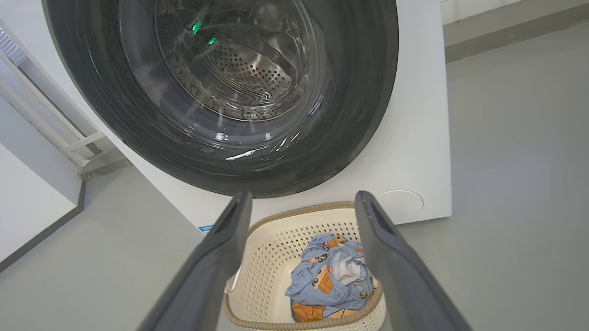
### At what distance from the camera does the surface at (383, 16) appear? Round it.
27 centimetres

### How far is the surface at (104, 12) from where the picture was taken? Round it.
33 centimetres

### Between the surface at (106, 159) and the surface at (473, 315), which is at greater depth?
the surface at (106, 159)

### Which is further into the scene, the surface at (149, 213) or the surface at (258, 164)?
the surface at (149, 213)

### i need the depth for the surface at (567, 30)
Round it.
86 centimetres

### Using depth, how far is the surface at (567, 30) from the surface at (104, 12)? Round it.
136 centimetres

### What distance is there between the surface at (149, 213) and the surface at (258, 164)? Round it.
82 centimetres

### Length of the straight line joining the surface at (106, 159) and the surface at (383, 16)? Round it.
176 centimetres

